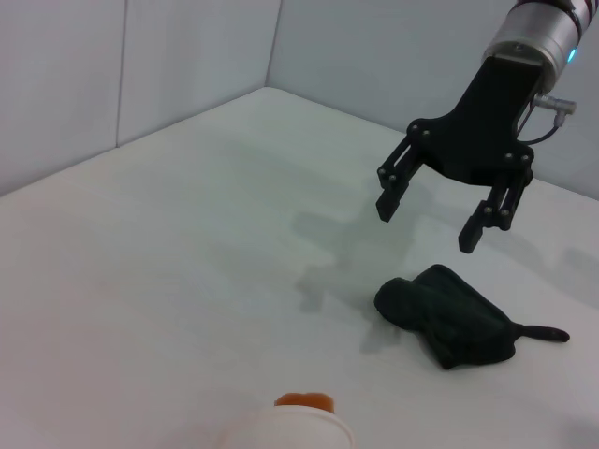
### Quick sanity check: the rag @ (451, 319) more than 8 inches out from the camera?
Yes

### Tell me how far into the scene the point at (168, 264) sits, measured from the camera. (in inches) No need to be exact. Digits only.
19

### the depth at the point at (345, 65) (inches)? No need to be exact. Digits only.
35

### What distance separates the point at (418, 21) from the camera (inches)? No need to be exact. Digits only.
33

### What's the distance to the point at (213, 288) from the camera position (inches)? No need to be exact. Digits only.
18

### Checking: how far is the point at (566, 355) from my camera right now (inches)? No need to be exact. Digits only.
19

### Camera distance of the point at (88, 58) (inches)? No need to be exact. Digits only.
21

